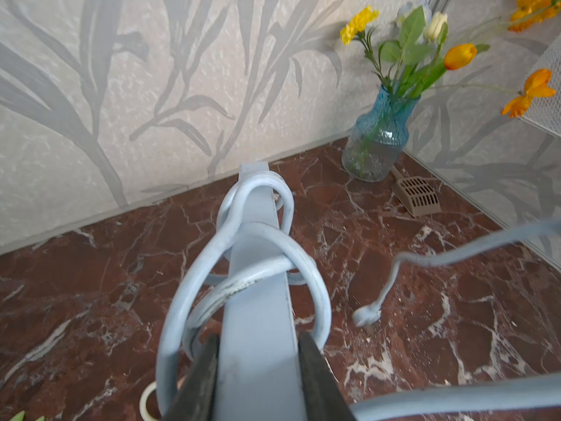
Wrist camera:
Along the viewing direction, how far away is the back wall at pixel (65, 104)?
It's 33.7 cm away.
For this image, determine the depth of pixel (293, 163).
Its depth is about 64.6 cm.
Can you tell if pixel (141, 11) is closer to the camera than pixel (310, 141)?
Yes
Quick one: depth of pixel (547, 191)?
Approximately 60.4 cm.
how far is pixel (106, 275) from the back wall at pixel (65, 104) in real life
It's about 26.3 cm.
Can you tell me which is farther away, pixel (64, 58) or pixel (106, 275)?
Pixel (106, 275) is farther.
